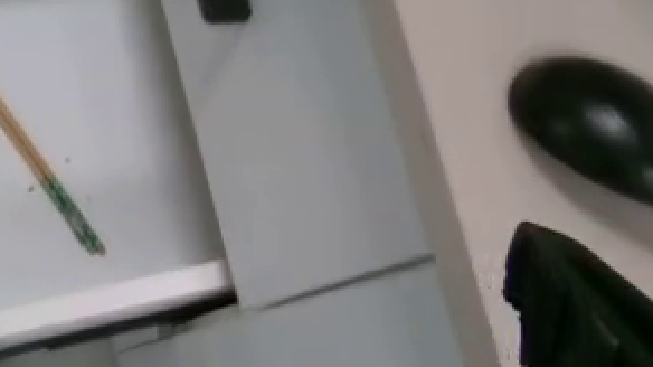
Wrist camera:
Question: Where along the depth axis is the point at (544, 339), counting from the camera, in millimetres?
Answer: 112 millimeters

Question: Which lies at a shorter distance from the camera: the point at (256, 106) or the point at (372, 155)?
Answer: the point at (372, 155)

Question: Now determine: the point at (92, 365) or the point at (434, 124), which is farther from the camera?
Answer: the point at (92, 365)

